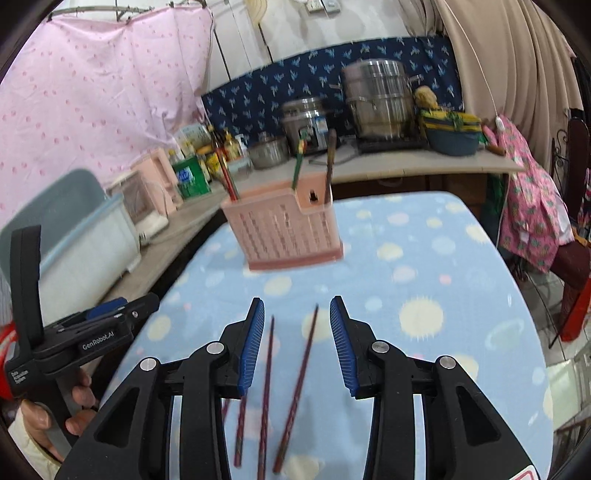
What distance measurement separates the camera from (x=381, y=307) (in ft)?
0.968

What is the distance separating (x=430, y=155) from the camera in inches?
26.36

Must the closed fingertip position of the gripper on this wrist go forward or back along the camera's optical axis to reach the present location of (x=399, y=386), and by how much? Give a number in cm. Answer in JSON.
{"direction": "back", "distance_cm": 7.4}

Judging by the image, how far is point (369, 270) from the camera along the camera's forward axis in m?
0.360

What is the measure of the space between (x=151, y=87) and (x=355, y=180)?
42.65 inches

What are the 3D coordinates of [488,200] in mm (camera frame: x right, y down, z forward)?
(777, -196, 675)

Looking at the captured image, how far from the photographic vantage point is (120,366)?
308mm

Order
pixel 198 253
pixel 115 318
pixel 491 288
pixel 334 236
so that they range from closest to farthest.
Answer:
pixel 115 318 → pixel 491 288 → pixel 334 236 → pixel 198 253

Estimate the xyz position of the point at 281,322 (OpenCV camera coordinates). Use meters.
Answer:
(-0.023, 0.109, 0.326)

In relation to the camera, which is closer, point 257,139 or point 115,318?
point 115,318

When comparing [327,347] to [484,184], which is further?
[484,184]

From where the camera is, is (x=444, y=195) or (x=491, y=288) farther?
(x=444, y=195)

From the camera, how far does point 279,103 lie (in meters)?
1.064

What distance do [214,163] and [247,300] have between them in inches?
35.14

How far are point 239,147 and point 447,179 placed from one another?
995 millimetres

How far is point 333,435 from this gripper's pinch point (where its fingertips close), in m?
0.168

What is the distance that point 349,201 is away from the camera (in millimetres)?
583

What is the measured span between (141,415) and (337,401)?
0.740 feet

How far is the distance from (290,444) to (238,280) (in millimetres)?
317

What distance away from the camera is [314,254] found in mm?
402

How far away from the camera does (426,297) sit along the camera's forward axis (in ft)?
0.918

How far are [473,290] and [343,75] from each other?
0.854m

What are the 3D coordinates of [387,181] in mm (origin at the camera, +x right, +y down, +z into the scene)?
(297, -220, 690)

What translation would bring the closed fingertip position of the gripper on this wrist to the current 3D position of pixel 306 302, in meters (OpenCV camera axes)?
(0.013, 0.046, 0.215)

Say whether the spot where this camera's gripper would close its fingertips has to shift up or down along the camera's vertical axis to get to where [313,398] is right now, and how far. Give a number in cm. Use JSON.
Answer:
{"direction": "down", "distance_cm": 13.4}

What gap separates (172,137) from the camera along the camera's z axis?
987mm

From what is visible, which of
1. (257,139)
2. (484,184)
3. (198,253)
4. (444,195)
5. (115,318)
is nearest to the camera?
(115,318)
